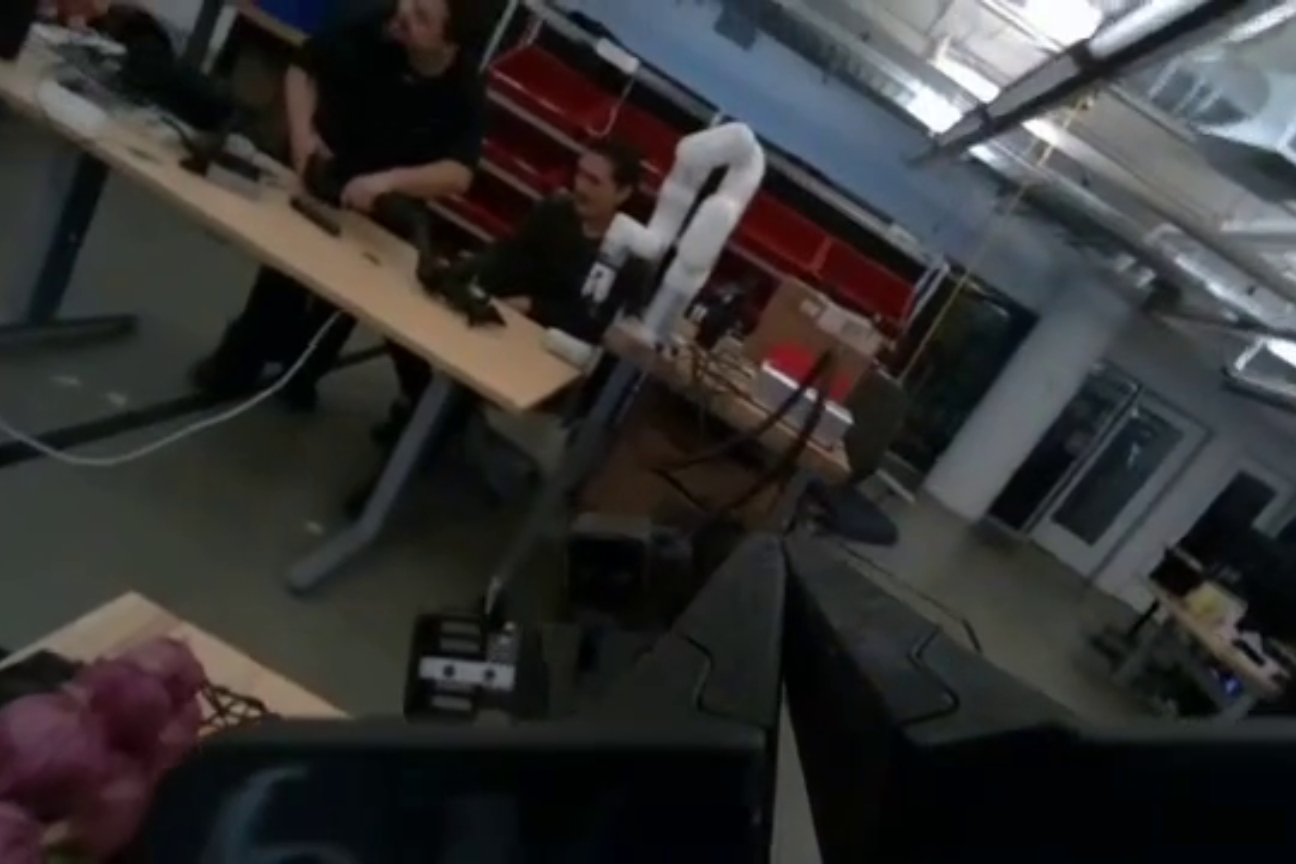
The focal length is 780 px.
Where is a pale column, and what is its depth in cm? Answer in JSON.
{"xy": [1028, 397], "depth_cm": 516.7}
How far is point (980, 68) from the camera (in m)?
4.018
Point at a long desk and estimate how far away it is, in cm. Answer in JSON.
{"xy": [459, 339], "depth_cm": 197.7}
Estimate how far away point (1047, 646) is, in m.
4.725
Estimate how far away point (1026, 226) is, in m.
4.899
